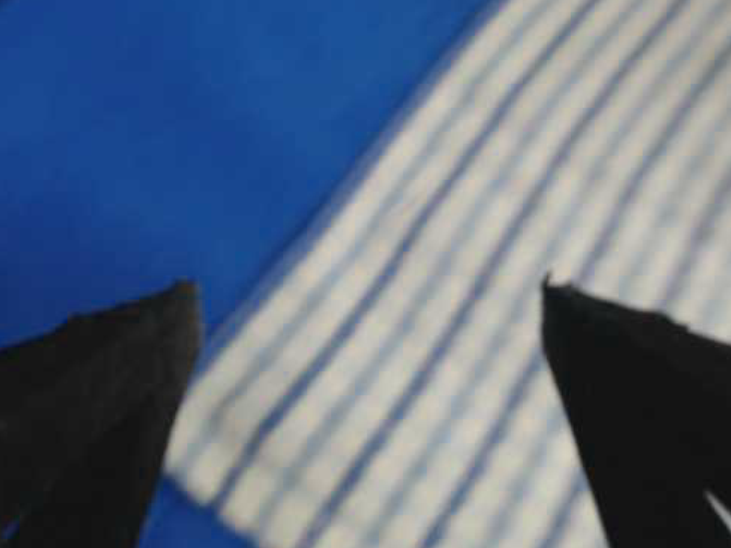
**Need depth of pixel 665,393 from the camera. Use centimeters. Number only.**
11.3

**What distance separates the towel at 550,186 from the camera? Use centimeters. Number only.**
33.4

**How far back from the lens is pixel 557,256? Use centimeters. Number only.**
32.1

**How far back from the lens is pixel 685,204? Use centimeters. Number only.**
33.6

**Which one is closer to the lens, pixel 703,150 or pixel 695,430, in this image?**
pixel 695,430

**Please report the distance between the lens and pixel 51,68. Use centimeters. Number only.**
33.7

